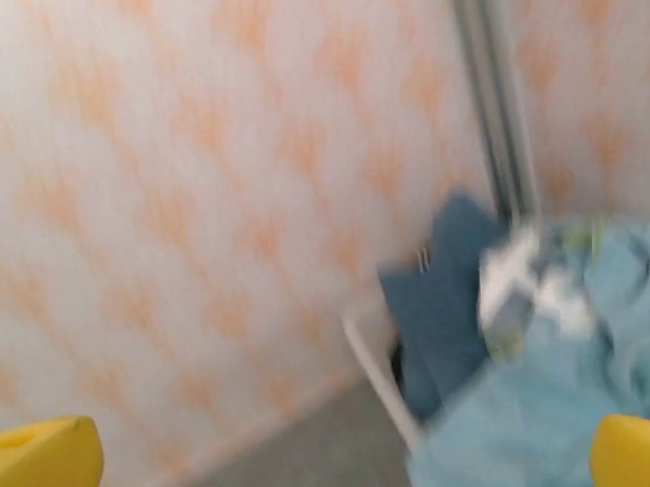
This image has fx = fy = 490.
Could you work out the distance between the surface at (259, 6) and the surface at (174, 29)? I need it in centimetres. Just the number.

7.3

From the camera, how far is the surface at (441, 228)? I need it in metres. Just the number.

0.469

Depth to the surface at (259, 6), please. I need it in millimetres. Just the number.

424

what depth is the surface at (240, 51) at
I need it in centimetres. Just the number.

43.3

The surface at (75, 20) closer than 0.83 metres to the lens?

Yes.

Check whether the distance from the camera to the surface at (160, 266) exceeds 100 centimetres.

No.

